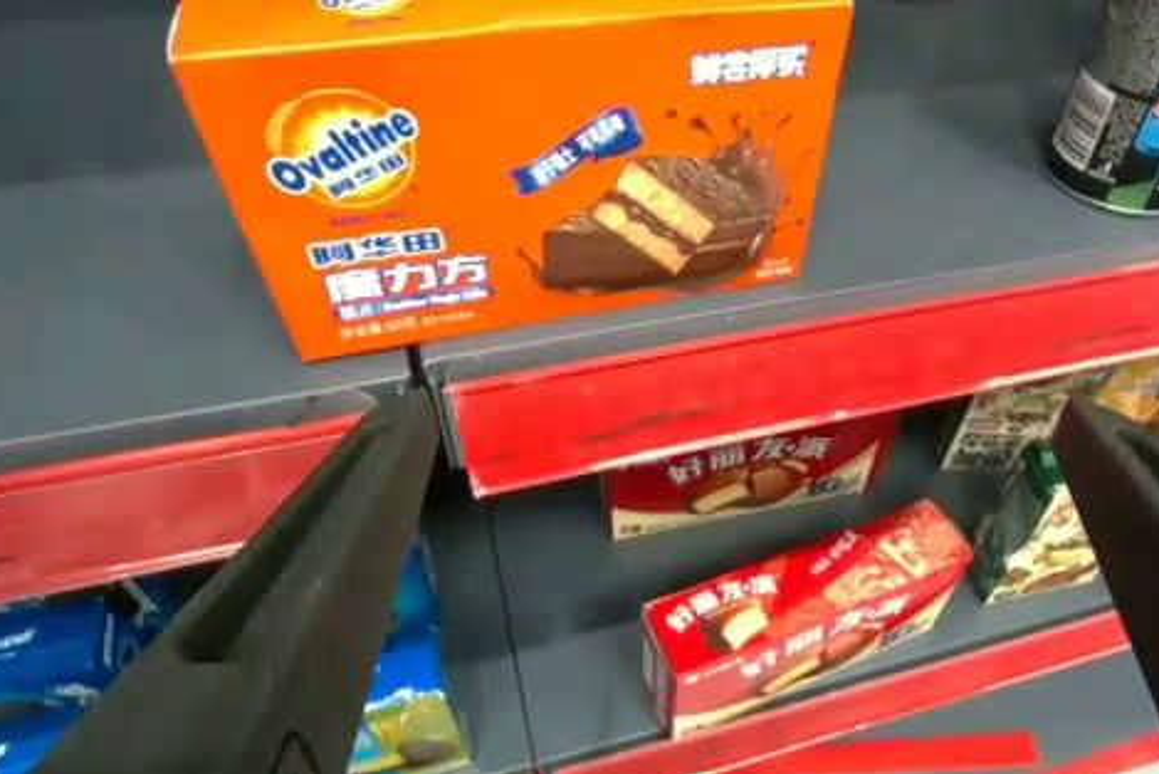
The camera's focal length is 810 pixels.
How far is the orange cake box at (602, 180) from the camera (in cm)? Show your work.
Physical size ≈ 18.0 cm
Edge pixels: (221, 180), (816, 180)
Size in the image = 816 - 221 = 595 px
Depth = focal length · physical size / size in the image = 810 · 18.0 / 595 = 24.5 cm
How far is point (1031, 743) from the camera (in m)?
0.96
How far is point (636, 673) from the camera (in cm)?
64.5
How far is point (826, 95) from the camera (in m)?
0.25
